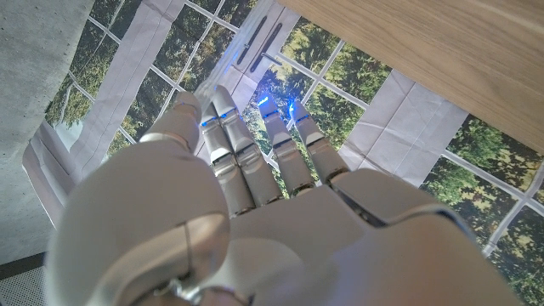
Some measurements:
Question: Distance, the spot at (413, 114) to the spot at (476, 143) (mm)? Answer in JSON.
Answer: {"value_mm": 105}

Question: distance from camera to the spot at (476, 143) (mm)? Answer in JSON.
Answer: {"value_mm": 331}

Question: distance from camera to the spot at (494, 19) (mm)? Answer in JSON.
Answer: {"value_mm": 209}

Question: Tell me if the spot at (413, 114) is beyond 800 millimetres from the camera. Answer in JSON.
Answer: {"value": false}

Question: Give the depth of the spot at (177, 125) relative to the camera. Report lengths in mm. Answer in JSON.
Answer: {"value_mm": 88}

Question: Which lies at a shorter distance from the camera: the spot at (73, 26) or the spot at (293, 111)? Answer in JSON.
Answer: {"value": "spot at (293, 111)"}

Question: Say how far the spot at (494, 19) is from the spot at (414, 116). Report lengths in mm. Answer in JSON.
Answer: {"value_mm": 167}

